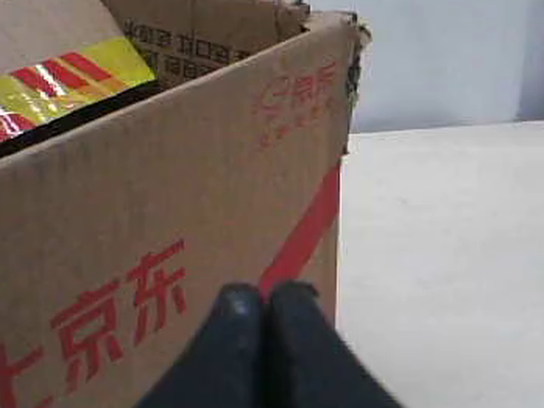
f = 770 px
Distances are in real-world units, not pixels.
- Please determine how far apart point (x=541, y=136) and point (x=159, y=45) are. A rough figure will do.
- 18 inches.
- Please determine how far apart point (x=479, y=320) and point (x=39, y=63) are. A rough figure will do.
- 12 inches.
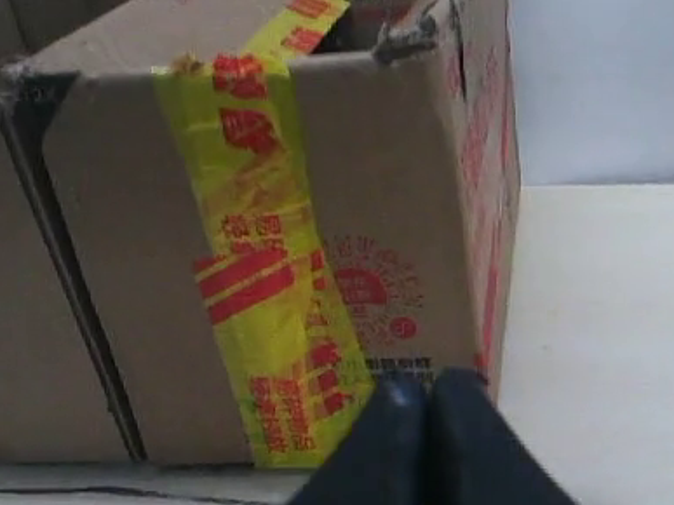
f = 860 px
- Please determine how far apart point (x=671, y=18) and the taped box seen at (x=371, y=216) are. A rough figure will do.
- 15 inches.
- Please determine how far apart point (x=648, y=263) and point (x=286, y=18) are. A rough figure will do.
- 11 inches.
